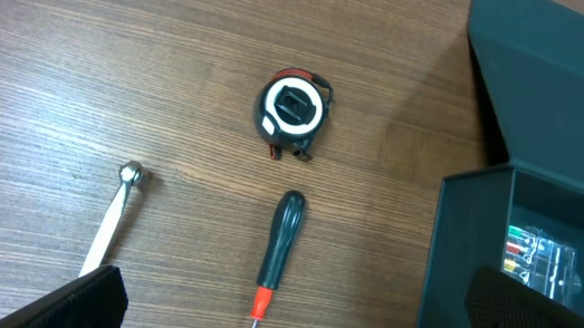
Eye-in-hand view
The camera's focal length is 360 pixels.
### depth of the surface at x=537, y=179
266 millimeters.

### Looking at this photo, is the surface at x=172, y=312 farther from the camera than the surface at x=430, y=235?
No.

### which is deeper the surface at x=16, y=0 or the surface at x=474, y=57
The surface at x=474, y=57.

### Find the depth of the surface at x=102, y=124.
278 millimeters.

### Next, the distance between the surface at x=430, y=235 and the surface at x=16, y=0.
391 millimeters.

